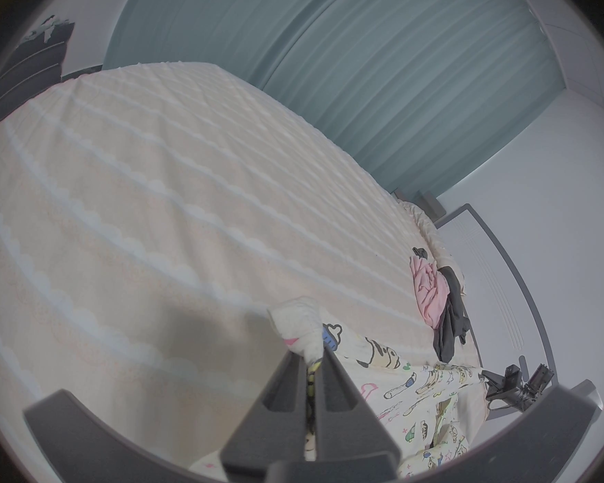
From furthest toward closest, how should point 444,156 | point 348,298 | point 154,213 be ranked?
1. point 444,156
2. point 348,298
3. point 154,213

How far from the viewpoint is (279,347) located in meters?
0.163

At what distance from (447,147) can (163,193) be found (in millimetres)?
1806

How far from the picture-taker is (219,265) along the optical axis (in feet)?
0.571

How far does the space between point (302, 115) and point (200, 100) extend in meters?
0.922

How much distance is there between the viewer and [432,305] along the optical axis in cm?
41.4

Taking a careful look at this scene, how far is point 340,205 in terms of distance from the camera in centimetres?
45.7

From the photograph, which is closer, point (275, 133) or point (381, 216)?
point (275, 133)

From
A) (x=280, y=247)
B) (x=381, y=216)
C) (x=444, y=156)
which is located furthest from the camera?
(x=444, y=156)

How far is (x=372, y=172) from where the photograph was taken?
4.396ft

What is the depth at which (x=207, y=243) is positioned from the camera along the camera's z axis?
0.179 meters

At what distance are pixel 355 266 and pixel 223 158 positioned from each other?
31.0 cm

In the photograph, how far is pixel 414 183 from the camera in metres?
1.406

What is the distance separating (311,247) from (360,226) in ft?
0.759

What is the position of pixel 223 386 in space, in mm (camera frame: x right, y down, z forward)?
(-66, 118, 113)

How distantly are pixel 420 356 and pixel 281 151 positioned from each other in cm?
59.4

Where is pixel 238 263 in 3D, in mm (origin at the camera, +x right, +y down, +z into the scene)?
(-70, 24, 190)

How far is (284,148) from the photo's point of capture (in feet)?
1.471

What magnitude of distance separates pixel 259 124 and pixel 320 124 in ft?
2.815

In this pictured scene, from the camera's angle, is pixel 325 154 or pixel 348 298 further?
pixel 325 154

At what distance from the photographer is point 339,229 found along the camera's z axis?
38.1cm

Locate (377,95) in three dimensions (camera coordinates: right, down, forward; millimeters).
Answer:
(495, -985, 936)

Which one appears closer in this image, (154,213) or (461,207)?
(154,213)
